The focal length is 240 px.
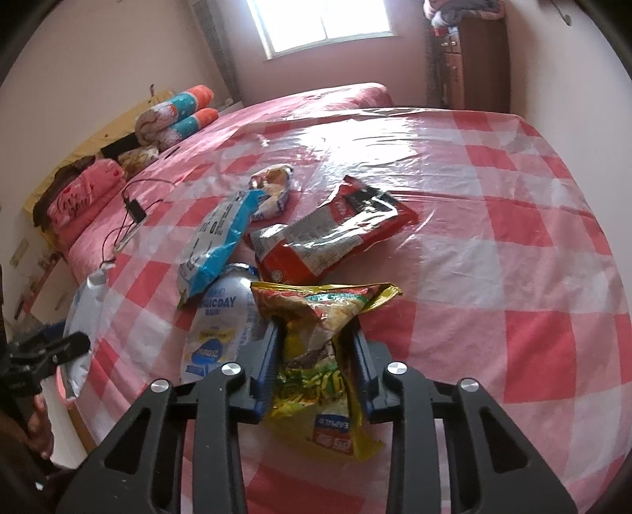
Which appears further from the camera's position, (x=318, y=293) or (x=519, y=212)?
(x=519, y=212)

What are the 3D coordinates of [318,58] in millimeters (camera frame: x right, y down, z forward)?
(3, -2130, 1887)

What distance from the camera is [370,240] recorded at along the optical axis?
149 millimetres

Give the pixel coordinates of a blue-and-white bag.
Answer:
(217, 241)

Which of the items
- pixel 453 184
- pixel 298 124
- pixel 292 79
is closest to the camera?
pixel 453 184

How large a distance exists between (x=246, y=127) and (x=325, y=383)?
0.516 metres

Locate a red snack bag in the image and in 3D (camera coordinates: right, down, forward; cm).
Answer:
(336, 233), at (1.2, -1.8, 15.6)

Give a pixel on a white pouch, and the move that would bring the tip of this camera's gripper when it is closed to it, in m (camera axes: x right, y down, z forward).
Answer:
[221, 320], offset (-0.059, -0.001, 0.006)

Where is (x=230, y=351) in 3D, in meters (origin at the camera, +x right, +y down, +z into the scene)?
(-0.049, 0.050, 0.124)

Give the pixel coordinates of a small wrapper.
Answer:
(273, 185)

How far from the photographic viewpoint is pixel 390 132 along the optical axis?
29.0cm

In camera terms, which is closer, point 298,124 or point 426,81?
point 298,124

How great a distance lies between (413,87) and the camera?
180.9cm

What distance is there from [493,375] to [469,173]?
190 mm

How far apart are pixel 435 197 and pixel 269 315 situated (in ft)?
0.537

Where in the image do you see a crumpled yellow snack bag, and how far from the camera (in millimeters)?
[327,304], 106 millimeters

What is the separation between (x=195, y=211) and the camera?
28.1 cm

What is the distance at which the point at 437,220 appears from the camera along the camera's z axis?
16.9cm

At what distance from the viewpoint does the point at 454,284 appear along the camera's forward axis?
13.3cm

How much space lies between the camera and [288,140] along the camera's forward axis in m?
0.354

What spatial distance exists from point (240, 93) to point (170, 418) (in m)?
3.335

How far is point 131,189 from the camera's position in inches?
42.39
